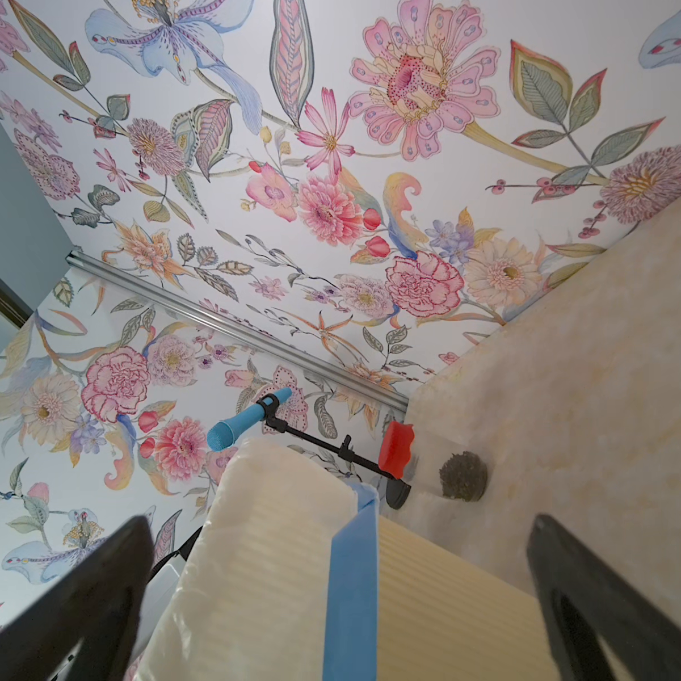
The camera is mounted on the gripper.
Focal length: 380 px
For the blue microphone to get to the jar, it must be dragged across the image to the right.
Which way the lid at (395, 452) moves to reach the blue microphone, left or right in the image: left.
